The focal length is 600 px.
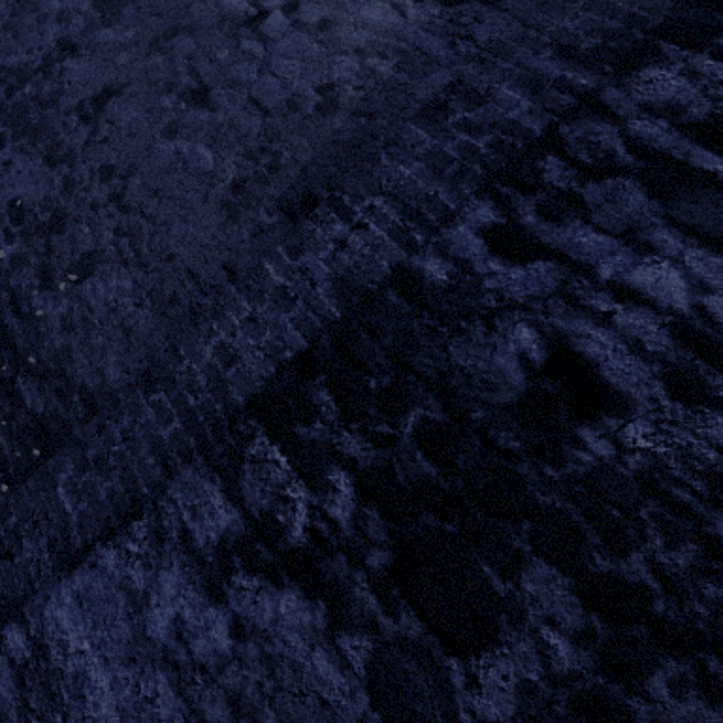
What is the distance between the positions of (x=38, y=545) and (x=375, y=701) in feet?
4.49

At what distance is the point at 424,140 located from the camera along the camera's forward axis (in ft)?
7.15

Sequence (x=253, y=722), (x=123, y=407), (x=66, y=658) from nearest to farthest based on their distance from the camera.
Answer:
(x=253, y=722), (x=66, y=658), (x=123, y=407)

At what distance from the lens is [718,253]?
1.66 meters

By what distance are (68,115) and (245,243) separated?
2.25 meters

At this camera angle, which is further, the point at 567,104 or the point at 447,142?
the point at 447,142

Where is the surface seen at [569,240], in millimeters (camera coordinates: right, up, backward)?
(622, 371, -1834)

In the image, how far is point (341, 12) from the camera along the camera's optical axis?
11.8ft

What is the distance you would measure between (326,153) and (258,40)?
1.19 meters

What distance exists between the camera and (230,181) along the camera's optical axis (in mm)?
3499

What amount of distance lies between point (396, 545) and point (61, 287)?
10.1 feet

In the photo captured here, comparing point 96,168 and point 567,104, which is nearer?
point 567,104

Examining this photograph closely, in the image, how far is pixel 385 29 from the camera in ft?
11.2

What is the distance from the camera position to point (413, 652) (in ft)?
5.25

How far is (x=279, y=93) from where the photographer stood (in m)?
3.58

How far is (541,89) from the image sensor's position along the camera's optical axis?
2.06m

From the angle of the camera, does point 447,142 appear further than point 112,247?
No

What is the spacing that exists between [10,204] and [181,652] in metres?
3.80

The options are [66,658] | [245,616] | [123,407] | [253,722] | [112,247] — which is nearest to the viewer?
[253,722]

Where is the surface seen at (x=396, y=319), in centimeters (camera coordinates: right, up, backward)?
(11, 14, -196)

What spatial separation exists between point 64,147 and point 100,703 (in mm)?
3803

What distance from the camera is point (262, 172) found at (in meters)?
3.42

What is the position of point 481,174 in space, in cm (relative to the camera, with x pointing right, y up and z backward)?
(40, 64, -203)
